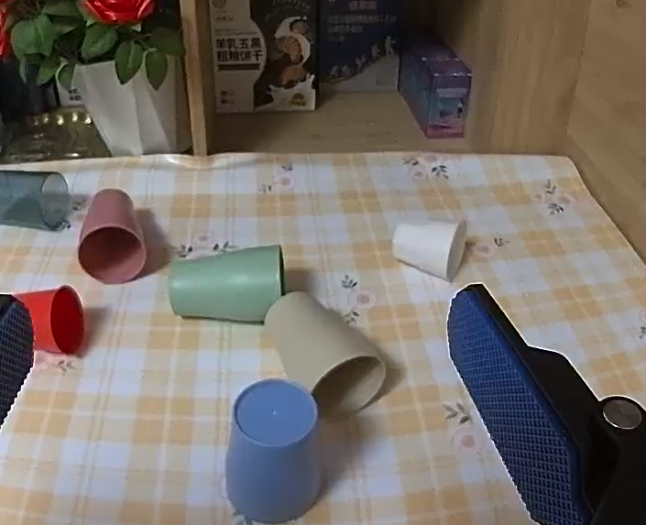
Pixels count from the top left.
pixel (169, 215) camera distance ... 67.3 cm
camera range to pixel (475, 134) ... 85.5 cm
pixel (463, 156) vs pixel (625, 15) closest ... pixel (625, 15)
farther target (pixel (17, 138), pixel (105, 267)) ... pixel (17, 138)
